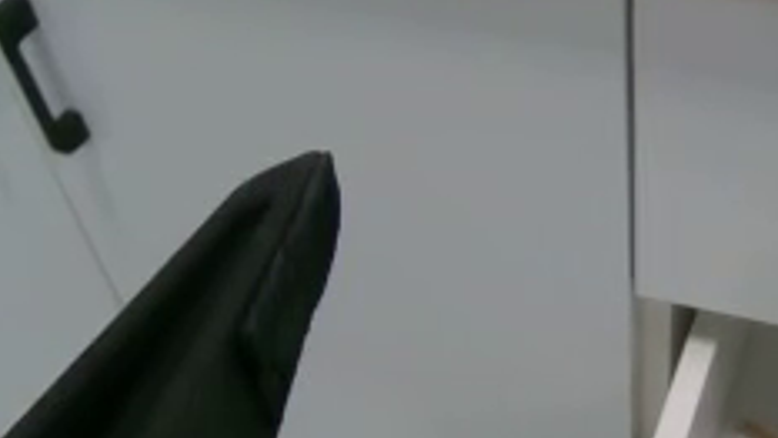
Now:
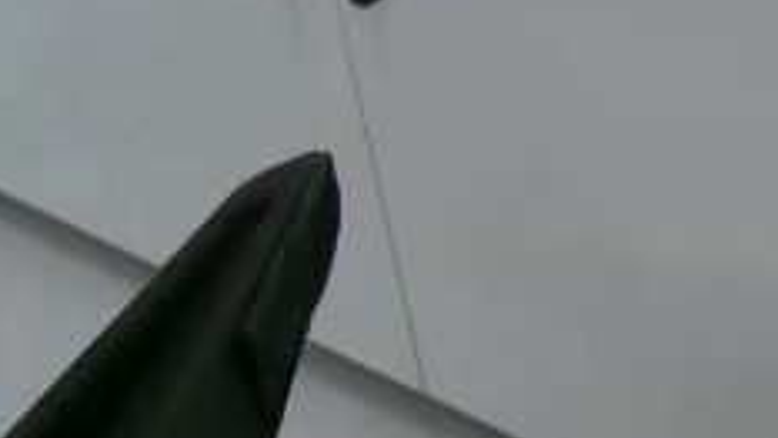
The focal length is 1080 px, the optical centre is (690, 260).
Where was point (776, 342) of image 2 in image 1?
[584, 434]
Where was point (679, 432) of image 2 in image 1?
out of view
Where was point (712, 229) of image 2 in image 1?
[496, 334]
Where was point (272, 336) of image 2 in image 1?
on the gripper
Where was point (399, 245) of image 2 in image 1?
hidden
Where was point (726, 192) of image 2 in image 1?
[503, 297]
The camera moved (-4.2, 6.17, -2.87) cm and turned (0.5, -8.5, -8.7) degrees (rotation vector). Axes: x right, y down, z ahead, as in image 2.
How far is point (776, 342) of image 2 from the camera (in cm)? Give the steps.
In image 1: (584, 434)
Lens distortion: small
Corrected for the turn = (584, 434) rotated by (-0.5, 8.5, 8.7) degrees = (718, 437)
Disparity in y = 437 − 342 = 95 px
Pixels from centre = 437 − 260 = 177 px
Depth = (focal length × move down − pixels from centre × move ahead) / disparity = (1080 × 6.17 − 177 × (-2.87)) / 95 = (6663.6 − (-507.99)) / 95 = 7171.59 / 95 = 75.5 cm
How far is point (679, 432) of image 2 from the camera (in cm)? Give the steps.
In image 1: out of view, so can't triangulate
Depth by eye ≈ 88.5 cm
